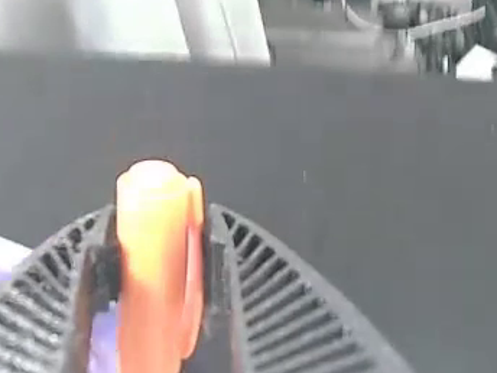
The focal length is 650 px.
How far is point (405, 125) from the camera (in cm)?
40.5
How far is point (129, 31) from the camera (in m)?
0.55
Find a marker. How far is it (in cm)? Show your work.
Pixel: (158, 201)
Endpoints: (119, 313), (201, 313)
Apparent size = 201 - 119 = 82 px
Real size ≈ 1.6 cm
Distance from the camera = focal length × real size / apparent size = 650 × 1.6 / 82 = 12.7 cm
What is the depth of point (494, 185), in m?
0.37
